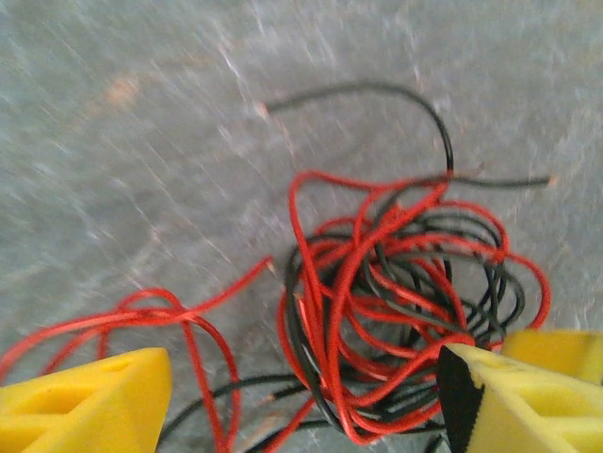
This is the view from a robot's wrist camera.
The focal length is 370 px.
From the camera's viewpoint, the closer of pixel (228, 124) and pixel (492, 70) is pixel (228, 124).
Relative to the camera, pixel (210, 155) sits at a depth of 0.186 m.
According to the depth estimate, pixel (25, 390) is 0.070 m from the camera.
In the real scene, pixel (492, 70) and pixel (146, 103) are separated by 0.270 m, point to point.
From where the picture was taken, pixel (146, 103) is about 0.182 m away.
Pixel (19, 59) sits 0.165 m from the camera.
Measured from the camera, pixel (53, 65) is 0.170 m away.
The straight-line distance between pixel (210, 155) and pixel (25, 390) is 0.134 m.
